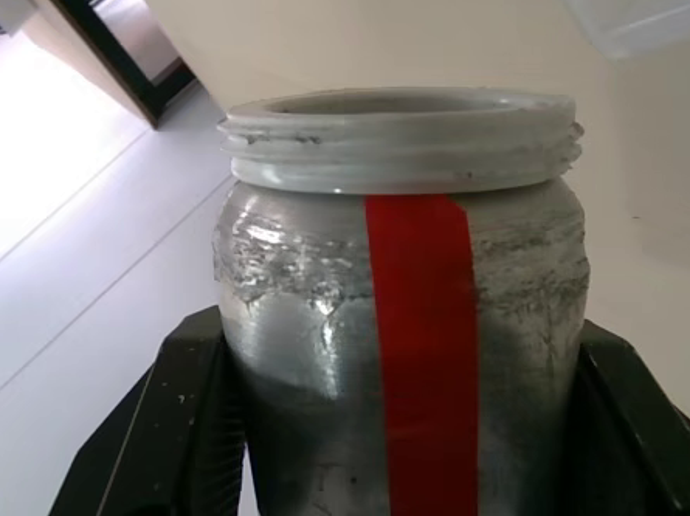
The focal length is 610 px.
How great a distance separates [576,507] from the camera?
7.3cm

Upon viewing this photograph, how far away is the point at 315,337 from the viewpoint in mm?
65

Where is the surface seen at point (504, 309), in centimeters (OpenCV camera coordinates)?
(1.7, 0.5, 6.3)

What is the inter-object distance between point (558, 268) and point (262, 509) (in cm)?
5.1

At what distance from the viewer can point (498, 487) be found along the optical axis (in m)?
0.070

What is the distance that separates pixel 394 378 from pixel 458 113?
0.092 ft

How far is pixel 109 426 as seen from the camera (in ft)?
0.217

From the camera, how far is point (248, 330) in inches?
2.77

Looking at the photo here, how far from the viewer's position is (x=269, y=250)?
0.066 meters

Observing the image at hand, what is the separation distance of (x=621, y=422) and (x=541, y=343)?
12 mm

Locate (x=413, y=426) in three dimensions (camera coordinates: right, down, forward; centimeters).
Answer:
(0.7, 1.8, 6.6)

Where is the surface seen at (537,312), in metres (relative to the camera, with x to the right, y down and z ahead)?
(0.020, 0.006, 0.065)

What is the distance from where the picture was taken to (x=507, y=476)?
70 millimetres

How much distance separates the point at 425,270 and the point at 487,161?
0.042 feet

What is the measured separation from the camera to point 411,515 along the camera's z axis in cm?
7.0

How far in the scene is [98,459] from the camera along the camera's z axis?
0.063 m

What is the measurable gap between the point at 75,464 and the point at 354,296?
0.034 m

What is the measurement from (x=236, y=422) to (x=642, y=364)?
0.051 meters
